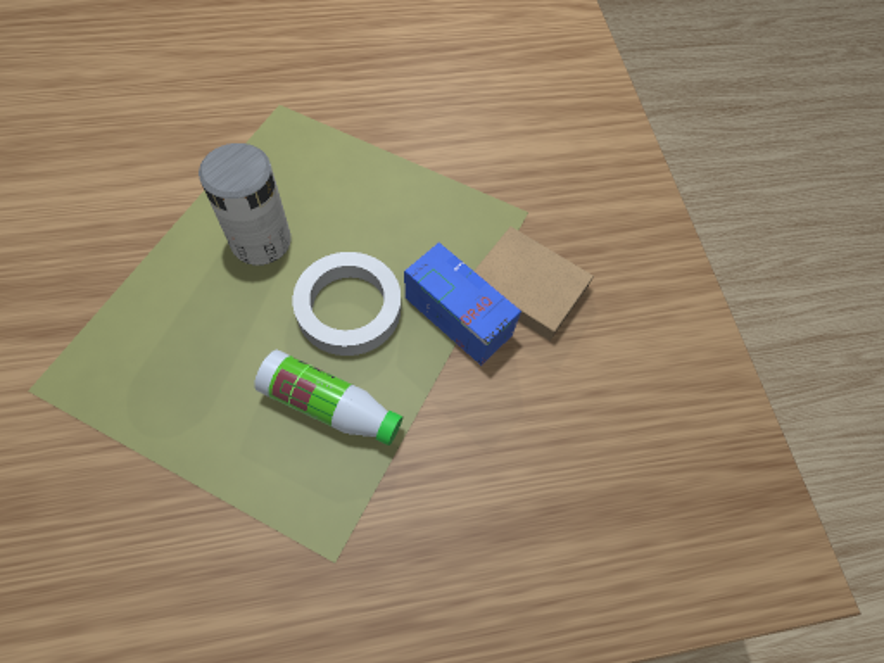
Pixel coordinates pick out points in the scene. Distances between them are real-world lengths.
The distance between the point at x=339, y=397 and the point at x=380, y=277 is 5.7in.
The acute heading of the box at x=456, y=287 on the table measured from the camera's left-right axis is 44 deg.
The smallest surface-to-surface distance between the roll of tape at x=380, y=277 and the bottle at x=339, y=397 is 1.1in.
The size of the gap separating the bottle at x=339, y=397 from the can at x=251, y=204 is 4.5in.
